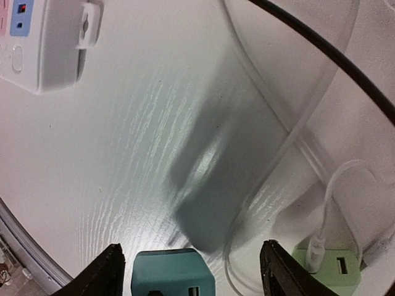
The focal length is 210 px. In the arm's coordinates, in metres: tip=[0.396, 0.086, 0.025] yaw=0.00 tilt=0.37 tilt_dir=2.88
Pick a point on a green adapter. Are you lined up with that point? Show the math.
Green adapter: at (334, 265)
Where the gripper would land: (208, 222)
Offset right in the picture ~ 0.075 m
Offset up in the picture ~ -0.006 m
Picture right, in the arm's axes = (cos(yaw), sin(yaw)) = (cos(0.00), sin(0.00)) = (1.000, 0.000)
Picture up, in the arm's axes = (-sin(yaw), cos(yaw)) = (0.000, 1.000)
Move = offset right * picture right + offset up * picture up = 0.075 * (1.000, 0.000) + (-0.006) * (0.000, 1.000) = (0.075, -0.006) m
New position = tip + move = (0.396, 0.086) + (0.075, -0.006) = (0.471, 0.080) m
Length of the move = sqrt(0.075**2 + (-0.006)**2) = 0.075 m
Lined up (within 0.02 m)? 0.075 >= 0.02, so no
